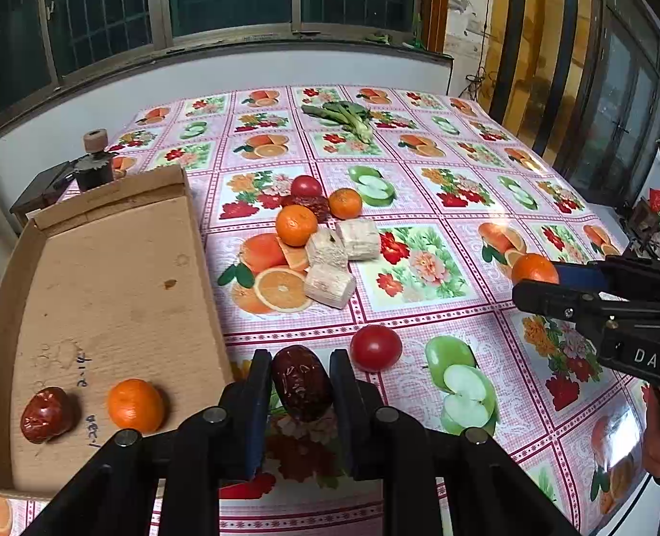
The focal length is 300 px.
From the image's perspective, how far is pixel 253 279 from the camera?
0.756ft

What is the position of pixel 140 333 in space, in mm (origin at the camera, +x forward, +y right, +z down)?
(179, -136, 47)

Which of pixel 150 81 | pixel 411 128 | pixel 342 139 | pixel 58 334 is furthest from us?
pixel 150 81

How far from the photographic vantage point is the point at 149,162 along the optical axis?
1.228 feet

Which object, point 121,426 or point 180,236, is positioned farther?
point 180,236

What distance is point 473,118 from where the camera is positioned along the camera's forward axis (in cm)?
60.2

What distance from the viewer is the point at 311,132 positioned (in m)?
0.448

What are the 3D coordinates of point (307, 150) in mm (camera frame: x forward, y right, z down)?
(393, -29, -164)

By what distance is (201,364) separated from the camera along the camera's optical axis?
17.3 cm

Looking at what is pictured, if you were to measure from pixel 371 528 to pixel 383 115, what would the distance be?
61.8 centimetres

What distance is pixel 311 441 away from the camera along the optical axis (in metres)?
0.151

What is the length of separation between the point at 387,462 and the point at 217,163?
0.391 m

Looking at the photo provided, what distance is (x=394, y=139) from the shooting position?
0.448 metres

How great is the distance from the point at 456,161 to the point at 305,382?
42.9cm

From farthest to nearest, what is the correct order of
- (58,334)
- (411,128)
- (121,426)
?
(411,128) > (58,334) > (121,426)

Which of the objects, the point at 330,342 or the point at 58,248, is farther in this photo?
the point at 58,248

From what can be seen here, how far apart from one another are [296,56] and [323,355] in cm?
134.6

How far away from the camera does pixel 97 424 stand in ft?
0.417

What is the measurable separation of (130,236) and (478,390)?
33.4 centimetres

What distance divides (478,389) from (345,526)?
0.410 feet

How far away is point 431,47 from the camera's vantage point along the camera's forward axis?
1120mm

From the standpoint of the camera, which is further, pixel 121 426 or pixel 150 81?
pixel 150 81

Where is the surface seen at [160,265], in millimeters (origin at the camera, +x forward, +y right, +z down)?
(228, -145, -3)
